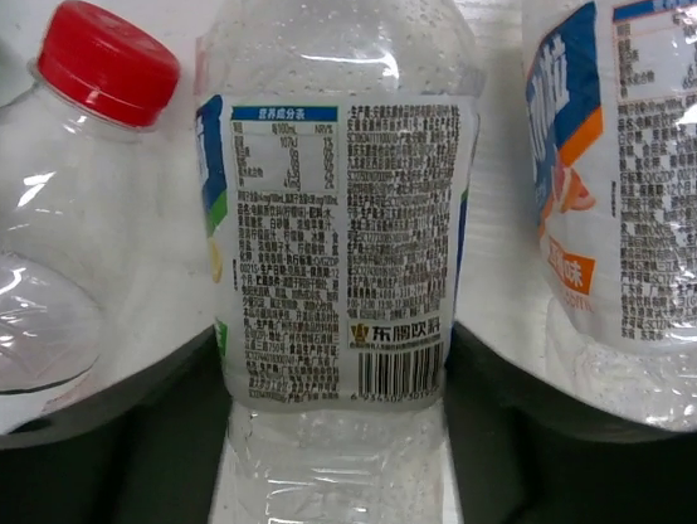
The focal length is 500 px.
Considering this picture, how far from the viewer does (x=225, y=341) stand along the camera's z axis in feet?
0.360

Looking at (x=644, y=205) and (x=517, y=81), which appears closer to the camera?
(x=644, y=205)

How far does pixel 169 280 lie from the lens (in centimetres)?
18.4

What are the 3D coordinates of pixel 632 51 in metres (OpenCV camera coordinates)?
(0.051, -0.038, 0.087)

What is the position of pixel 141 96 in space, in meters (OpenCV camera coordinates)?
(-0.053, -0.042, 0.127)

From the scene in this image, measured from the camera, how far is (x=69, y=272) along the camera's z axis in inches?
5.71

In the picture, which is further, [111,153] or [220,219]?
[111,153]

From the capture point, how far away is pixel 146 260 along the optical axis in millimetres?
183

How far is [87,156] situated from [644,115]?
0.443 ft

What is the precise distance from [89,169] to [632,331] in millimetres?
143

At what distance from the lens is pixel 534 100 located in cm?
11.7

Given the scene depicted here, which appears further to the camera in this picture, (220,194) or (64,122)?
(64,122)

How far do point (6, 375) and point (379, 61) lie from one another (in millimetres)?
133

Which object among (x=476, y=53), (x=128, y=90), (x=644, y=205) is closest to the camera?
(x=644, y=205)

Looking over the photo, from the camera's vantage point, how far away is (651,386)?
0.372 ft

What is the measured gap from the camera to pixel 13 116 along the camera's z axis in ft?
0.441

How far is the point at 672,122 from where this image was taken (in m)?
0.088

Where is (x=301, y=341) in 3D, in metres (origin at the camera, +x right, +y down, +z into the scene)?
(-0.010, 0.017, 0.105)

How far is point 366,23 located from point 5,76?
5.42 inches

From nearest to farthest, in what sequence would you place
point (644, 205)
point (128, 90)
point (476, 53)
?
point (644, 205) < point (128, 90) < point (476, 53)

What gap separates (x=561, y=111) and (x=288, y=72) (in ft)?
0.185

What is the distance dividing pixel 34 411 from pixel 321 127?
131 millimetres

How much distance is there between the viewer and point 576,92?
9.7cm
